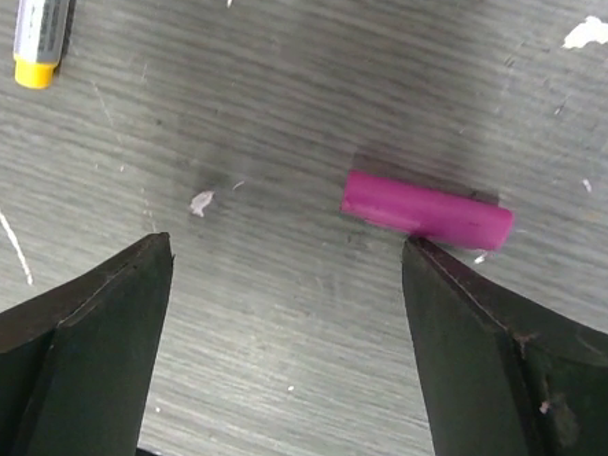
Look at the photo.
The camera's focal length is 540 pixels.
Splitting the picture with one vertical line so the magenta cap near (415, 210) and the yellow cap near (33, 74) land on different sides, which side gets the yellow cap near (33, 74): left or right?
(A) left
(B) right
(A) left

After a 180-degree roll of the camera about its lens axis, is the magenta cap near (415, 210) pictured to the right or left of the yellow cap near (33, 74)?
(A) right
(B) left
(B) left

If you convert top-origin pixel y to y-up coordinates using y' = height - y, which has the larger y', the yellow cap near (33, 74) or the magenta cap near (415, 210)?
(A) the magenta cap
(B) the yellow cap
(B) the yellow cap

